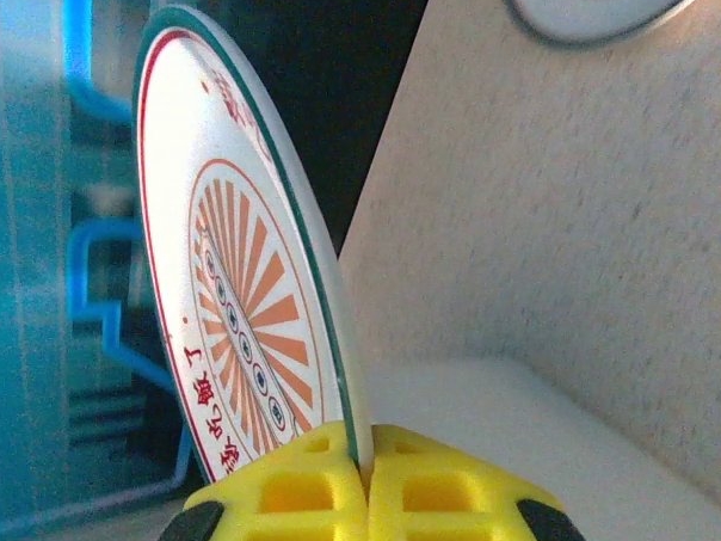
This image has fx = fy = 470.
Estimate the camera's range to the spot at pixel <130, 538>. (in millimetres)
717 millimetres
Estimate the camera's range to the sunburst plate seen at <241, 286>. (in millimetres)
154 millimetres
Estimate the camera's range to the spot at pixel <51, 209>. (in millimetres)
412 millimetres
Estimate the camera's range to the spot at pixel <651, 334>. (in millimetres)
281 millimetres
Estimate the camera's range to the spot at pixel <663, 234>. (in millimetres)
275 millimetres
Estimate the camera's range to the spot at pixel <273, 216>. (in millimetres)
123 millimetres
